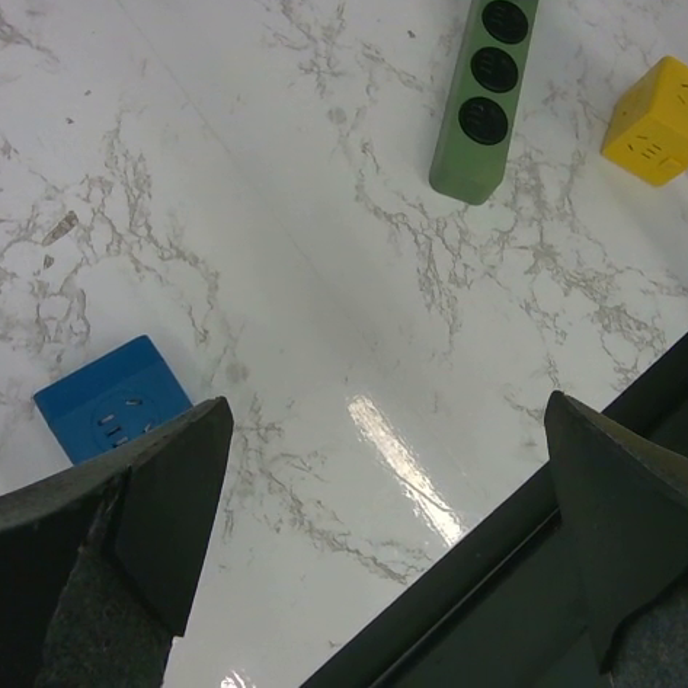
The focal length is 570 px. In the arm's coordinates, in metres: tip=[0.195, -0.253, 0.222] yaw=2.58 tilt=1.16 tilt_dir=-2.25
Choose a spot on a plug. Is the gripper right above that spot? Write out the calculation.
Plug: at (115, 399)
Where the gripper would land: (301, 459)
Offset right in the picture ≈ -0.096 m
Offset up in the picture ≈ 0.023 m
Picture right, in the arm's axes = (cos(yaw), sin(yaw)) = (cos(2.58), sin(2.58)) = (-0.846, 0.533)
Picture up, in the arm's axes = (-sin(yaw), cos(yaw)) = (-0.533, -0.846)
Move = offset right × picture right + offset up × picture up = -0.096 × (-0.846, 0.533) + 0.023 × (-0.533, -0.846) = (0.069, -0.071) m
Target = tip + move = (0.195, -0.253) + (0.069, -0.071) = (0.264, -0.324) m
Distance to move = √(0.069² + (-0.071)²) = 0.099 m
Lined up (within 0.02 m)? 0.099 ≥ 0.02, so no
